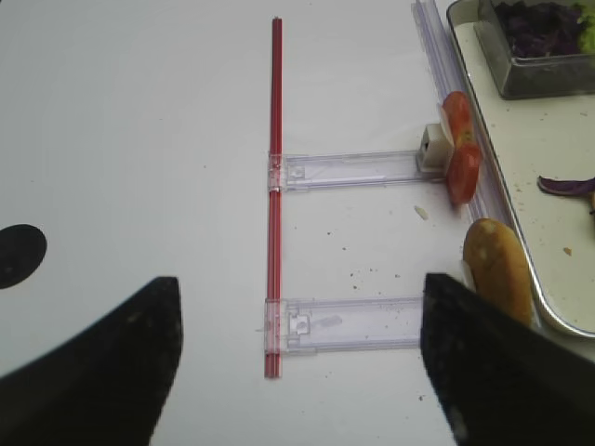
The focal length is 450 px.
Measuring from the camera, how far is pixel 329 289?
1.144 feet

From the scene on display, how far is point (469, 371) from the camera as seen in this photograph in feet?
0.303

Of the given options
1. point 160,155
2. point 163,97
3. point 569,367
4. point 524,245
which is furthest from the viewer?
point 163,97

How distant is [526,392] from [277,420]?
0.263 metres

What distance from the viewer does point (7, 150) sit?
0.452m

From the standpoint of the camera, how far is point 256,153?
42.7 cm

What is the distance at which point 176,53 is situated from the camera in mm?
516

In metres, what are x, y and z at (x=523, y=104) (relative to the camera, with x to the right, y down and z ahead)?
(0.214, -0.093, 0.435)

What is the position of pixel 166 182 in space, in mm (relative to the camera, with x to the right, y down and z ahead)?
(-120, -18, 416)

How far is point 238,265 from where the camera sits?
36.5 cm

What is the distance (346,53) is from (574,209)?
0.882ft

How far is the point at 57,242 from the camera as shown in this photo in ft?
1.278

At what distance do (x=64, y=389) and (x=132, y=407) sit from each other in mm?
26

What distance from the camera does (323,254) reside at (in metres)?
0.365

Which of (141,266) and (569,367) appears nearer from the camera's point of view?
(569,367)

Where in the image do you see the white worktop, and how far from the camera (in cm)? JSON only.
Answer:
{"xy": [140, 139], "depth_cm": 44.7}

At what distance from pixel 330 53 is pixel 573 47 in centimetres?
23.5

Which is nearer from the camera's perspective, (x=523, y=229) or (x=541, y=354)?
(x=541, y=354)
